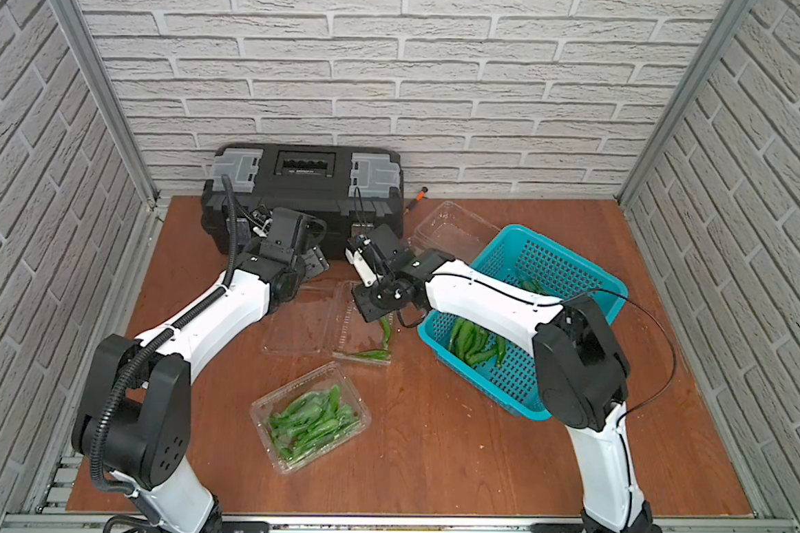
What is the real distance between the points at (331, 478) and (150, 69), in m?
0.858
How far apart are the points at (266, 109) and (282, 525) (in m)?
0.803
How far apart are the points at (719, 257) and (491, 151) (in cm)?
50.4
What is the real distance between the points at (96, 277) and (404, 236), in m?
0.652
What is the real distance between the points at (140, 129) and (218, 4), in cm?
36.9
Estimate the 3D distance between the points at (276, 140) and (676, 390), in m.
0.962
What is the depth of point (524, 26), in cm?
94.8
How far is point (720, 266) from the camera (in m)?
0.940
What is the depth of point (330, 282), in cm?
102.0
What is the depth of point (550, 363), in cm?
52.5
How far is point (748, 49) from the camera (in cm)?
88.5
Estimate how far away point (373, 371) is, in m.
0.946
